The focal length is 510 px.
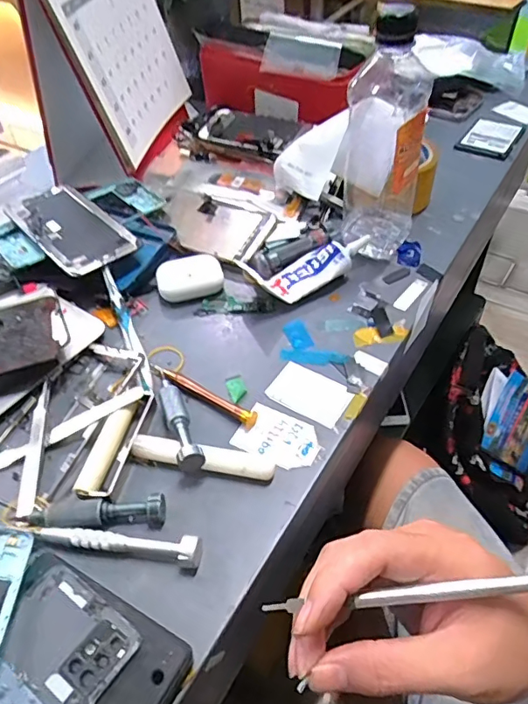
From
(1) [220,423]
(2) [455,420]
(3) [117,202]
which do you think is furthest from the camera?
(2) [455,420]

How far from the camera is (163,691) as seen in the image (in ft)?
0.819

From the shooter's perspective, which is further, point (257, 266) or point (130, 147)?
point (130, 147)

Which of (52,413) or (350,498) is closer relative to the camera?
(52,413)

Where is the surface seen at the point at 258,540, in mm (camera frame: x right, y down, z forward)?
(-3, 119, 316)

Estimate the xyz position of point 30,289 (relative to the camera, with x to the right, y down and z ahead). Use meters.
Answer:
(-0.194, -0.051, 0.431)

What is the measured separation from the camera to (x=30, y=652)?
26.1 cm

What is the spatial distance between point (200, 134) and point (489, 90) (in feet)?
1.307

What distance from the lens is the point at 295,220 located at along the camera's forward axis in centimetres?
52.2

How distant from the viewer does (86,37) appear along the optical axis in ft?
1.674

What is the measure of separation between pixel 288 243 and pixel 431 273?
138 millimetres

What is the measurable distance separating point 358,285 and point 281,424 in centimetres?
17.1

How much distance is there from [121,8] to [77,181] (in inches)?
8.15

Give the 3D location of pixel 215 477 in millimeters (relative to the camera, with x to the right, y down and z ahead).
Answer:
(-33, 86, 344)

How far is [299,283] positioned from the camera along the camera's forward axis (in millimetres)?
459

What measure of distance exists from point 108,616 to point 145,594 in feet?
0.087

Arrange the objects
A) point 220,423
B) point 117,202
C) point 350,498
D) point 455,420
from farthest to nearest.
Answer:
point 455,420 → point 350,498 → point 117,202 → point 220,423

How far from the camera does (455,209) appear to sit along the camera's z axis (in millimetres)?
543

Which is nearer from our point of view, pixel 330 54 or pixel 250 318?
pixel 250 318

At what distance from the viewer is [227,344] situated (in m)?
0.431

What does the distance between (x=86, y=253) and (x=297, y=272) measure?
20.0cm

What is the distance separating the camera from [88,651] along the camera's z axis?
0.853ft

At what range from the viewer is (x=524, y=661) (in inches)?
9.03
